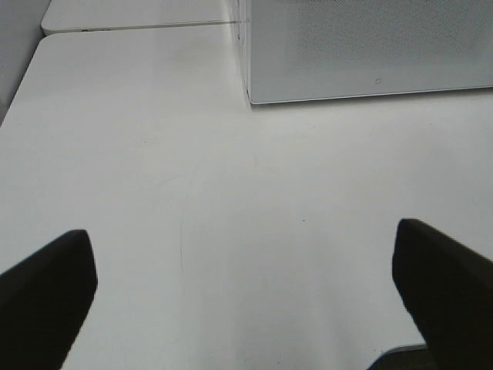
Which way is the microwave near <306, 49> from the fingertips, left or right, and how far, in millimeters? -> 79 millimeters right
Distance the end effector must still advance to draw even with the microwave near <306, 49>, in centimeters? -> about 37.2 centimeters
